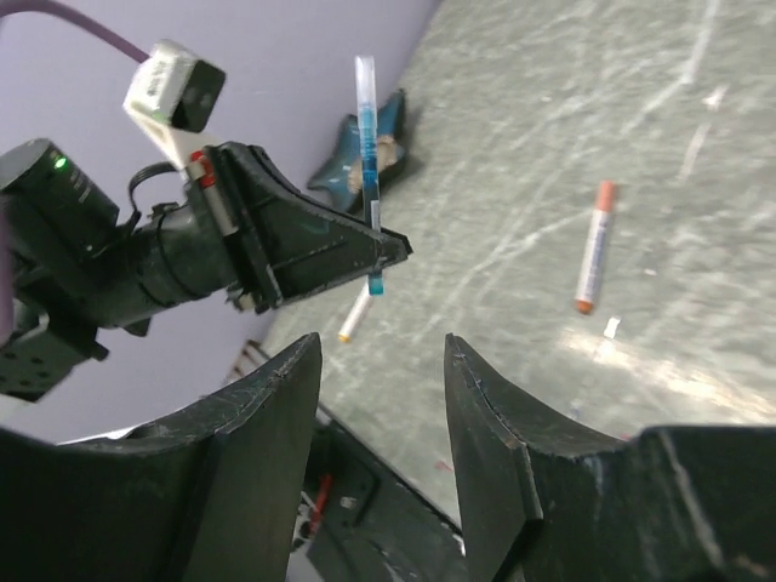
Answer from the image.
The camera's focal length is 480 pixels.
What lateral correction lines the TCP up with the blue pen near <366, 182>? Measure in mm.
It comes to 14 mm left.
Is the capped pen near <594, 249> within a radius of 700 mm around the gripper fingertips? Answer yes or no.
yes
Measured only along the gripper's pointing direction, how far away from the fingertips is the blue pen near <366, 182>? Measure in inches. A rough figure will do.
Roughly 6 in ahead of the tips.
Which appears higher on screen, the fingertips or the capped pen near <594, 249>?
In the camera image, the capped pen near <594, 249> appears higher than the fingertips.
